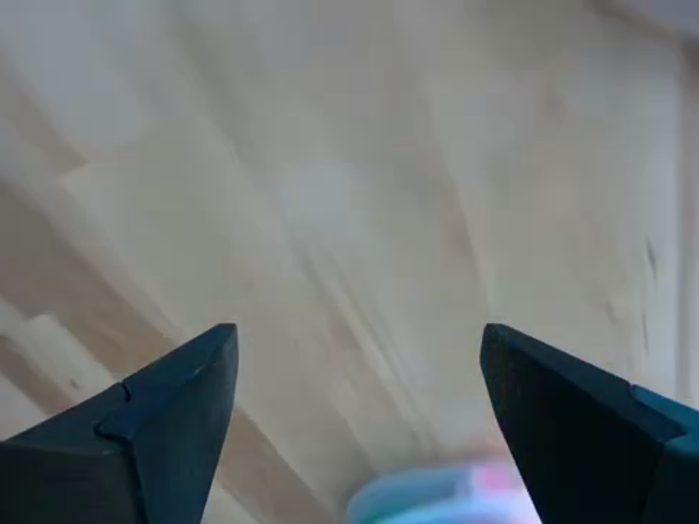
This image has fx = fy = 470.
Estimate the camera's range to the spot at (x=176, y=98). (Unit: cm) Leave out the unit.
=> 15.7
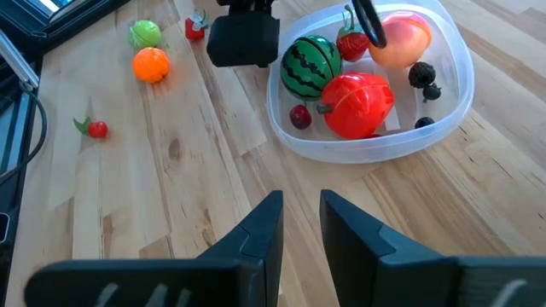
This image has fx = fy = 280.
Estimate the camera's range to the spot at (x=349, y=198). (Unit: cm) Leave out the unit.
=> 25.0
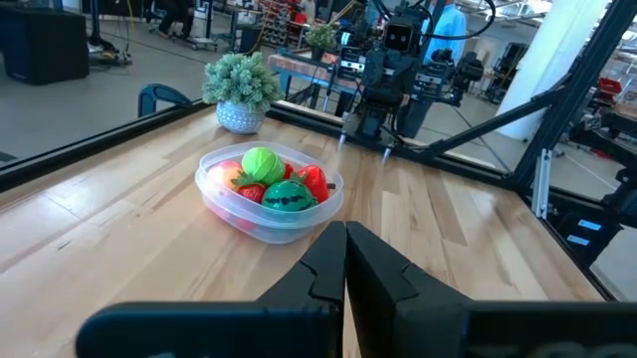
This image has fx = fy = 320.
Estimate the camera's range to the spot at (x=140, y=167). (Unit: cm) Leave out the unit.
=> 43.9
